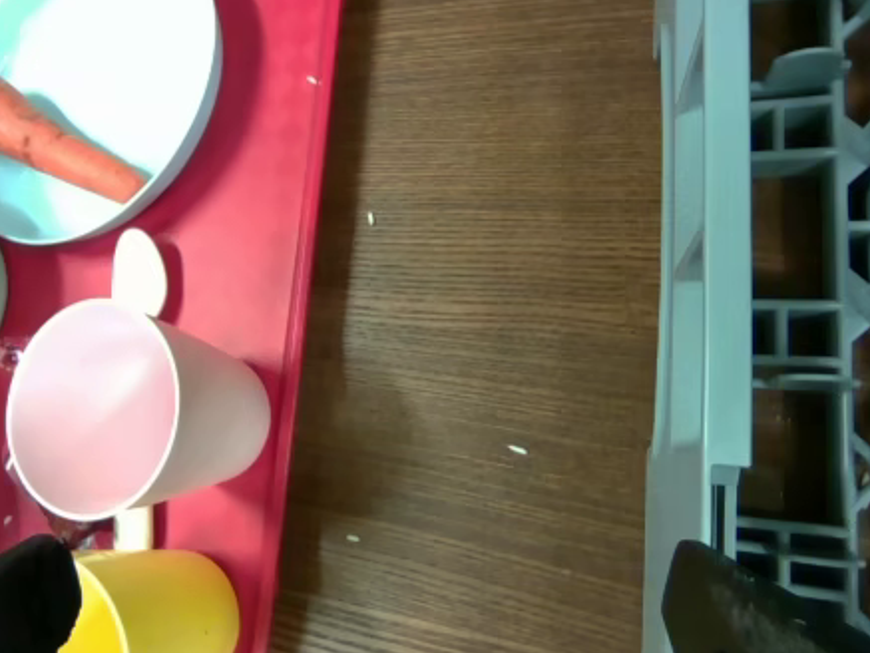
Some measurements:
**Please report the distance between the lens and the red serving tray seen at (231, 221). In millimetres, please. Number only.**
315

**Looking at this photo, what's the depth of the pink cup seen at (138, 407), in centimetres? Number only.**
28.1

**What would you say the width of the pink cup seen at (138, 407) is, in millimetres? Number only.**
90

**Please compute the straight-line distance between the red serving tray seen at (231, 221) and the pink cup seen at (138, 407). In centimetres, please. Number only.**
9.9

